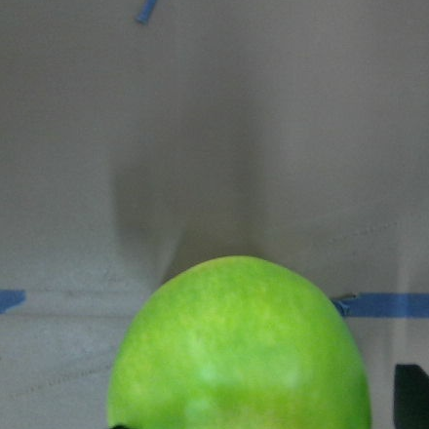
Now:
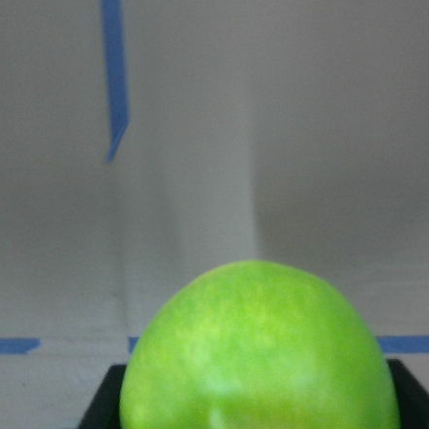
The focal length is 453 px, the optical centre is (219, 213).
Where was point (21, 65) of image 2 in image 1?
out of view
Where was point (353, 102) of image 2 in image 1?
out of view
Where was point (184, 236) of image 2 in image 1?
[251, 144]
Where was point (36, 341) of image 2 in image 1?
[21, 294]
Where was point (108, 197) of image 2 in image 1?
[141, 81]
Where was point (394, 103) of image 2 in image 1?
out of view
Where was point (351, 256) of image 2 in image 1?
out of view
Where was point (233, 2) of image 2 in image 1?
out of view
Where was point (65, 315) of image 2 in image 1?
[66, 258]
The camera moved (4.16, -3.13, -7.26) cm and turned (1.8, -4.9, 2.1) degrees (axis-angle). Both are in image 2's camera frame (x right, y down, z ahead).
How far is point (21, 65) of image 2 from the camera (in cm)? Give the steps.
Match in image 1: out of view, so can't triangulate
Estimated depth ≈ 22.2 cm
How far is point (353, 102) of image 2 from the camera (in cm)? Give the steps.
Match in image 1: out of view, so can't triangulate
Estimated depth ≈ 20.7 cm
